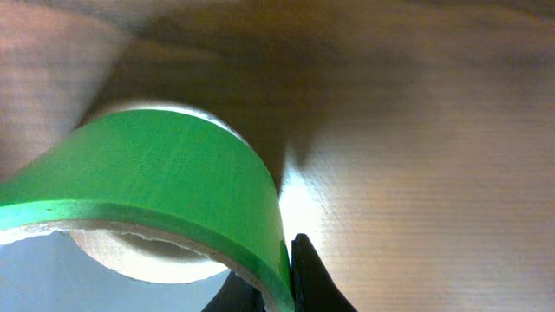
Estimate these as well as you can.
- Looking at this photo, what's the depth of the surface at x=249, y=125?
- About 4.1 in from the camera.
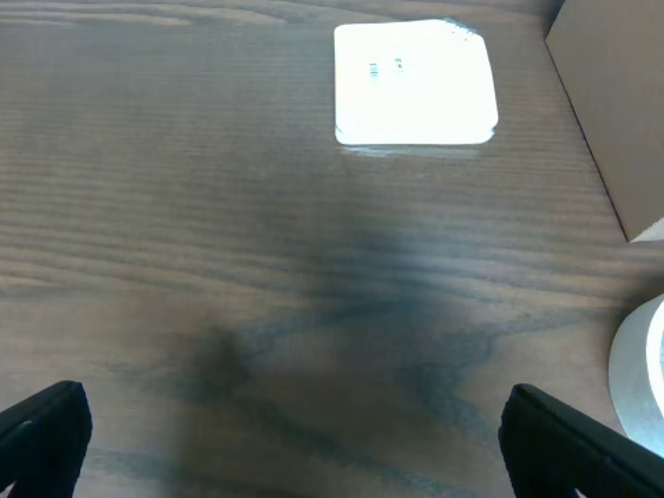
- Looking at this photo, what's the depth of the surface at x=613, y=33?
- About 8.4 in from the camera.
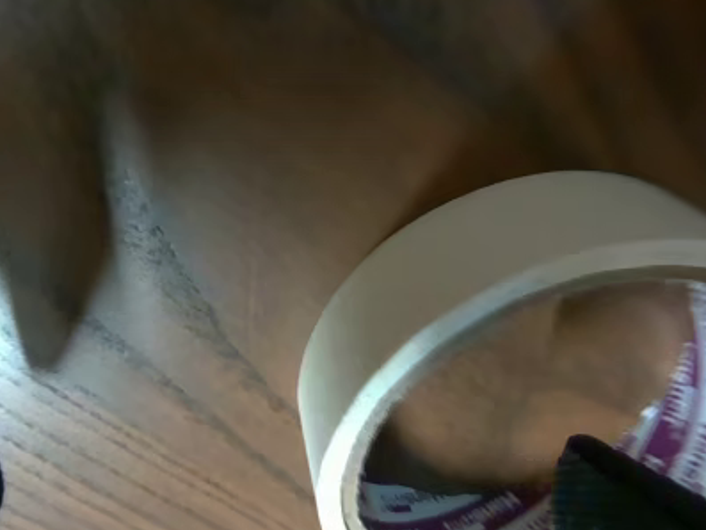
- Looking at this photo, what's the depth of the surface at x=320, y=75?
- About 3.4 in from the camera.
